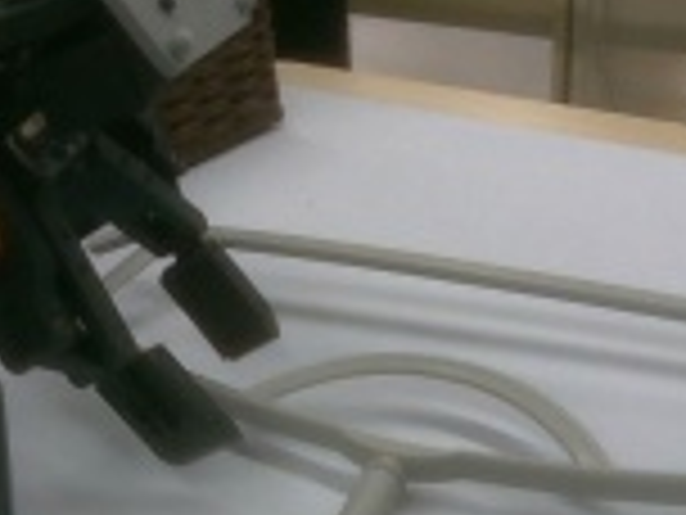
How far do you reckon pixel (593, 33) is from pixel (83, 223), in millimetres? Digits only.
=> 1543
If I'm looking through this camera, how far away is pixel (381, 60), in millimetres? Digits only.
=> 1827
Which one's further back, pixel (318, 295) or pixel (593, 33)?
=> pixel (593, 33)
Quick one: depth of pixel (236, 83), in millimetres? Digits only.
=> 558
